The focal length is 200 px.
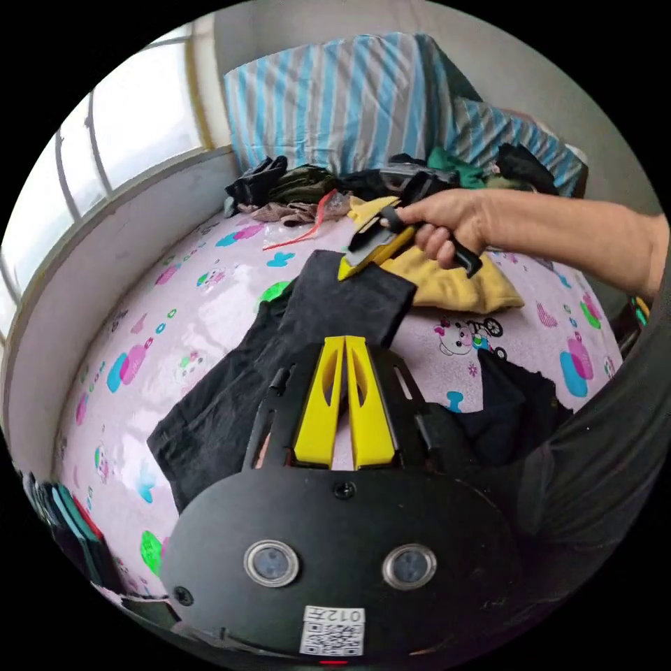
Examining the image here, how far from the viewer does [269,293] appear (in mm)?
523

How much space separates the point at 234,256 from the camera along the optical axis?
2.221 feet

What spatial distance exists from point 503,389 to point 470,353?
0.375ft

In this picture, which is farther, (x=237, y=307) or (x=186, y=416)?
(x=237, y=307)

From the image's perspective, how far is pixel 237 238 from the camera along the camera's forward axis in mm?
780

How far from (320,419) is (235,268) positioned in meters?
0.72

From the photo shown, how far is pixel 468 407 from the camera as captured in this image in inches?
12.29

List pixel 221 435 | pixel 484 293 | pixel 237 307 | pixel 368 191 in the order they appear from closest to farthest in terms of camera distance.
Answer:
1. pixel 221 435
2. pixel 484 293
3. pixel 237 307
4. pixel 368 191

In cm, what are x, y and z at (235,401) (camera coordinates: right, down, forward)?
(-19.0, 11.2, 32.7)

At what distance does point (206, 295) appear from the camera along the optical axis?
1.841 ft

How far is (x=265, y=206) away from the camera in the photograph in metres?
0.78

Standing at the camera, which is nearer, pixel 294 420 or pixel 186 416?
pixel 294 420

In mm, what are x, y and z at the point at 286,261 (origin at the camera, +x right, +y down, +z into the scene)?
(-174, -263, 610)

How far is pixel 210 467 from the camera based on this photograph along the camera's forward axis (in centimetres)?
25.7

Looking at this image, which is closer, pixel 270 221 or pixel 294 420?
pixel 294 420

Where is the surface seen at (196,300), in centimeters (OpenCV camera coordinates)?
(-47.3, -13.3, 55.2)

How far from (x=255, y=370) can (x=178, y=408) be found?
0.20 meters

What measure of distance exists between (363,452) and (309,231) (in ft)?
2.60

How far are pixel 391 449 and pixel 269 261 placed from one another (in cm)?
69.1

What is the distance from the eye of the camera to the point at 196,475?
0.804 feet

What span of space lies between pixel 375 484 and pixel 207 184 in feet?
5.52

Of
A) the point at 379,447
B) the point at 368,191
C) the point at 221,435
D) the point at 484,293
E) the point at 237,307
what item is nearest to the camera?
the point at 379,447

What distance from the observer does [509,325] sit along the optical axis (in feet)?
1.32
